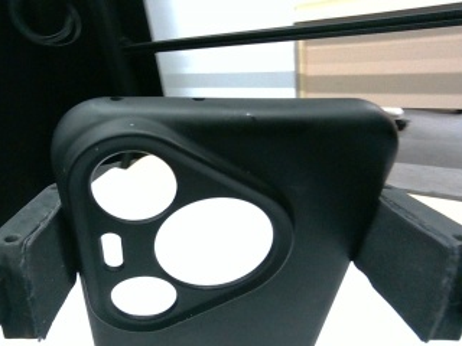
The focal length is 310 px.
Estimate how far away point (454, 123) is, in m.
1.628
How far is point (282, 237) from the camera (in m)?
0.079
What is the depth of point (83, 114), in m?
0.069
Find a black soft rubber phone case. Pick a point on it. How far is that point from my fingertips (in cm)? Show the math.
Where the fingertips would meet: at (211, 191), depth: about 11.2 cm
Black soft rubber phone case: at (292, 154), depth: about 7.1 cm
Ahead = object depth - fingertip depth = 7.1 - 11.2 = -4.1 cm
Right of the fingertips: about 1.5 cm
Down from the fingertips: about -1.1 cm
Straight-line distance = sqrt(ahead^2 + right^2 + down^2) = sqrt((-4.1)^2 + 1.5^2 + (-1.1)^2) = 4.5 cm
